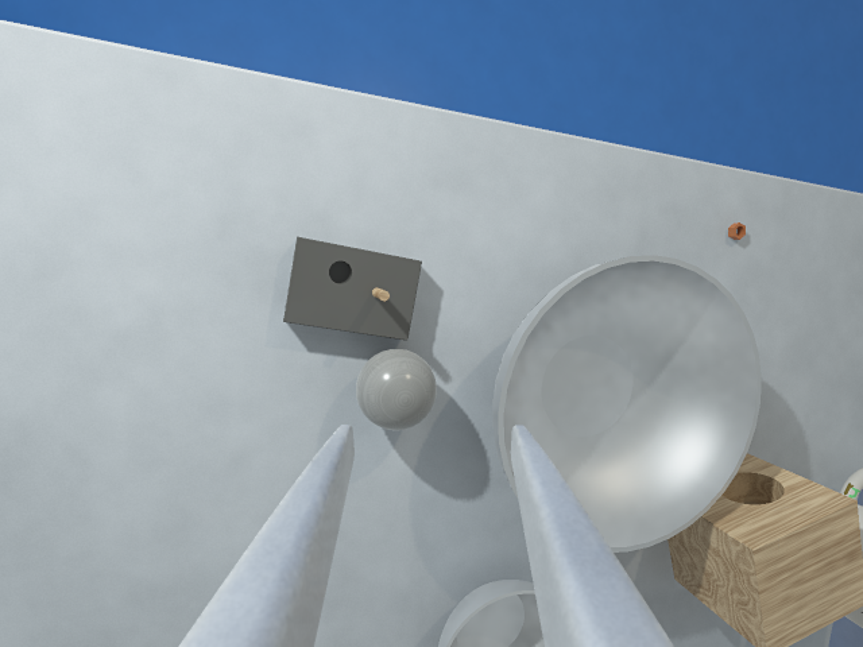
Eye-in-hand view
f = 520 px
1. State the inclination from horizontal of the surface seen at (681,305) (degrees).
about 55 deg
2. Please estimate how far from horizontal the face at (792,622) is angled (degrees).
about 0 deg
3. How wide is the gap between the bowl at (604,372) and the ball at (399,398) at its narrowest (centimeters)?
about 3 centimeters
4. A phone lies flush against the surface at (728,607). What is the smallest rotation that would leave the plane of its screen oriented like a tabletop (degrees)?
about 90 deg
